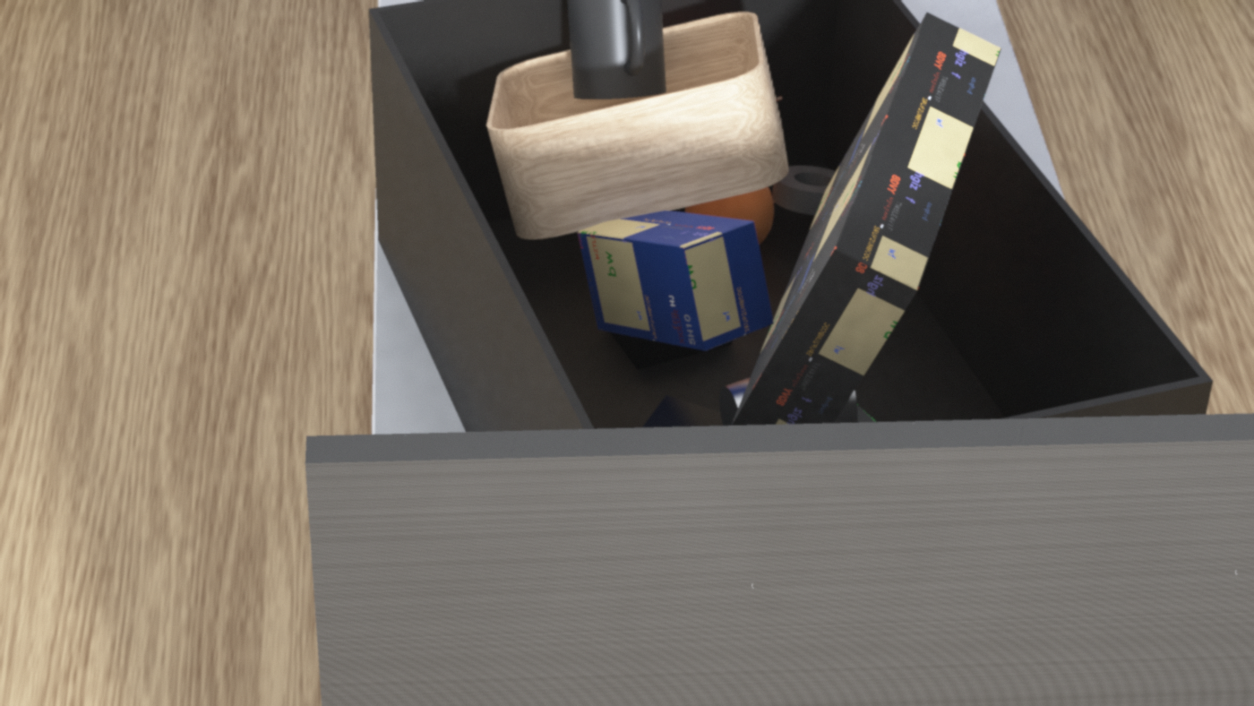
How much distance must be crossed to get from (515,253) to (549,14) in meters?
0.201

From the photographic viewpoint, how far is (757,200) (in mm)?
2077

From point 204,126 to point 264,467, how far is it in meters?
0.710

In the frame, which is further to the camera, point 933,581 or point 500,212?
point 500,212

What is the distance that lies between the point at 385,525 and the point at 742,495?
0.173 metres

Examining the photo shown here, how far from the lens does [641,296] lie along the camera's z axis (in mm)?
1827

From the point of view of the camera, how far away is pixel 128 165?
3.410m

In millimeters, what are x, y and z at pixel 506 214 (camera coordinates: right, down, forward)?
(-100, -115, 2150)

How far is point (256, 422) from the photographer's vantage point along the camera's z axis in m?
3.007

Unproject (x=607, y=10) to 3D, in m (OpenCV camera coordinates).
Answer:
(-0.015, -0.259, 1.964)

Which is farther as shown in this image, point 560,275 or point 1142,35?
point 1142,35

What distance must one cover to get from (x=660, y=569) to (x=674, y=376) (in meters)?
0.723

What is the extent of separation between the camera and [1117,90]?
361.6cm

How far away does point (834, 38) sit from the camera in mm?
2154

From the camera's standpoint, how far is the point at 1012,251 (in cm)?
190.0

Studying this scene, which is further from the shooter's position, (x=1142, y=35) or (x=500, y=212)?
(x=1142, y=35)

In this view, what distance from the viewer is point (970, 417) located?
196.7cm
